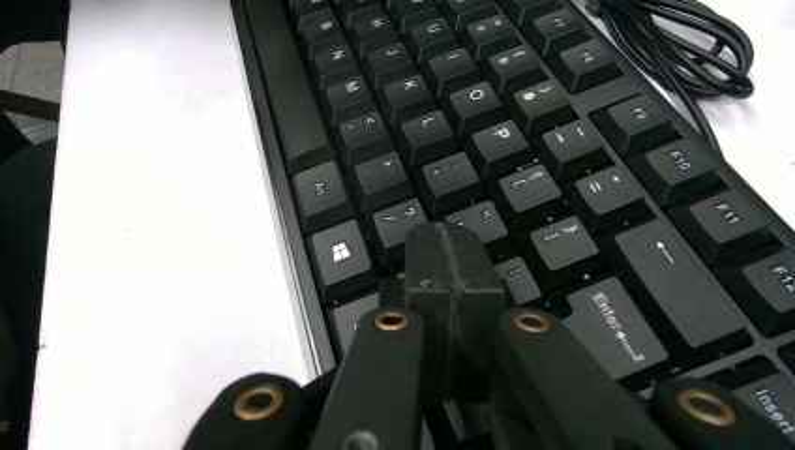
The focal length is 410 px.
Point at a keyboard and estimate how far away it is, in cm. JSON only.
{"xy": [456, 111], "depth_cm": 13.5}
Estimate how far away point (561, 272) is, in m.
0.106
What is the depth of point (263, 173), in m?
0.157
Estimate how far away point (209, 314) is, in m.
0.133
